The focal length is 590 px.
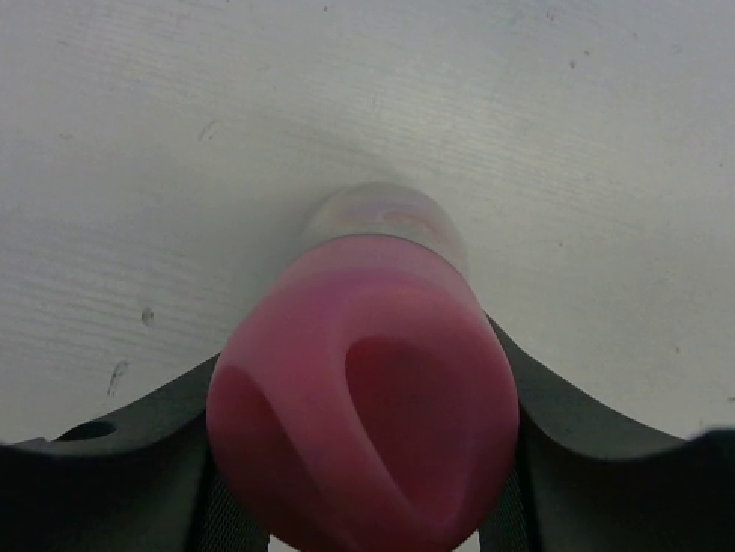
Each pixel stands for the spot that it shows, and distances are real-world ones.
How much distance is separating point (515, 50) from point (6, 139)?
162 millimetres

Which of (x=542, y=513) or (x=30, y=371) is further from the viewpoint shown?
(x=30, y=371)

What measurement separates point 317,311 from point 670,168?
175mm

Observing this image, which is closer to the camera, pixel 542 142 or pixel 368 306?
pixel 368 306

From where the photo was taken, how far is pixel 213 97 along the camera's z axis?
0.184m

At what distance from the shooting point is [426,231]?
18.6 cm

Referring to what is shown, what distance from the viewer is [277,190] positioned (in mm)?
191

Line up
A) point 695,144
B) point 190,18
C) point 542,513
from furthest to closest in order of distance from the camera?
point 695,144, point 190,18, point 542,513

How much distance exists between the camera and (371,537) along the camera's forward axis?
0.079m

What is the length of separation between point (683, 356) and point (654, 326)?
0.058ft

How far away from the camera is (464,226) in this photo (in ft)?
0.655

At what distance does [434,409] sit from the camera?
0.083 metres

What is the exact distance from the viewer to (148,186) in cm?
18.6

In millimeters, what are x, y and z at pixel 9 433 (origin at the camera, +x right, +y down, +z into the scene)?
(-112, 49, 193)

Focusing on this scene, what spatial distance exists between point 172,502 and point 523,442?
1.79 inches

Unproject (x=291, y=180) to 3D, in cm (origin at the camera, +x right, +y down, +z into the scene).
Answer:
(-2.4, -3.1, 19.1)

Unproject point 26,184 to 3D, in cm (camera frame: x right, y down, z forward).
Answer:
(-10.3, -2.8, 18.2)

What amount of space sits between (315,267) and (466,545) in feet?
0.543

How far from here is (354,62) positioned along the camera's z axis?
18.7 cm

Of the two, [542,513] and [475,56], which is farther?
[475,56]

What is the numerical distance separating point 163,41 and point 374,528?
15.9 cm

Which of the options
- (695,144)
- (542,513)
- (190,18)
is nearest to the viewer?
(542,513)

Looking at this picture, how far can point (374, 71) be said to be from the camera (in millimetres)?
188
